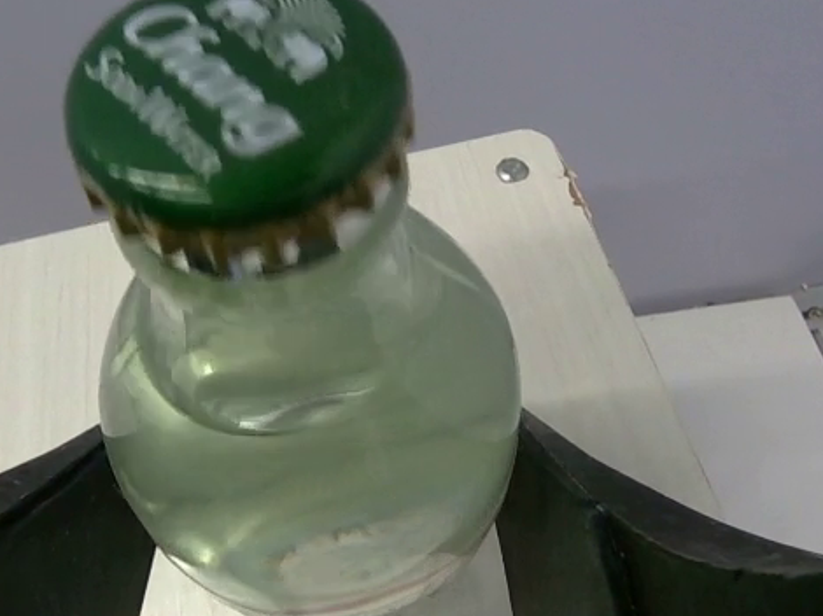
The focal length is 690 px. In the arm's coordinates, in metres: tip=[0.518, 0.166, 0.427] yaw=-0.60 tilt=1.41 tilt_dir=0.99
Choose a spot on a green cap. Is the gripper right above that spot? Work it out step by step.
Green cap: pixel (240, 95)
Spot straight below the gripper: (329, 412)
Error right in the image ≈ 0.009 m, after correcting for the viewing angle (in raw pixels, the point is left of the landing spot)
Error up in the image ≈ -0.010 m, after correcting for the viewing angle (in raw pixels, the point is above the landing spot)
Image right, in the arm's axes = (cos(yaw), sin(yaw)) = (cos(-0.60), sin(-0.60)) = (0.825, -0.565)
Image up, in the arm's axes = (-sin(yaw), cos(yaw)) = (0.565, 0.825)
Move = error right * image right + error up * image up = 0.009 * (0.825, -0.565) + (-0.010) * (0.565, 0.825) = (0.002, -0.013) m
Goal = tip + move = (0.518, 0.166) + (0.002, -0.013) = (0.520, 0.153) m
Distance to move = sqrt(0.002^2 + (-0.013)^2) = 0.013 m
Lined up (within 0.02 m)? 0.013 < 0.02, so yes
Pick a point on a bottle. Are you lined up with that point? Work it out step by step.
Bottle: pixel (310, 391)
Spot straight below the gripper: (329, 412)
Error right in the image ≈ 0.009 m, after correcting for the viewing angle (in raw pixels, the point is left of the landing spot)
Error up in the image ≈ -0.023 m, after correcting for the viewing angle (in raw pixels, the point is above the landing spot)
Image right, in the arm's axes = (cos(yaw), sin(yaw)) = (cos(-0.60), sin(-0.60)) = (0.825, -0.565)
Image up, in the arm's axes = (-sin(yaw), cos(yaw)) = (0.565, 0.825)
Move = error right * image right + error up * image up = 0.009 * (0.825, -0.565) + (-0.023) * (0.565, 0.825) = (-0.006, -0.024) m
Goal = tip + move = (0.518, 0.166) + (-0.006, -0.024) = (0.512, 0.142) m
Distance to move = sqrt((-0.006)^2 + (-0.024)^2) = 0.025 m
Lined up (within 0.02 m)? 0.025 >= 0.02, so no
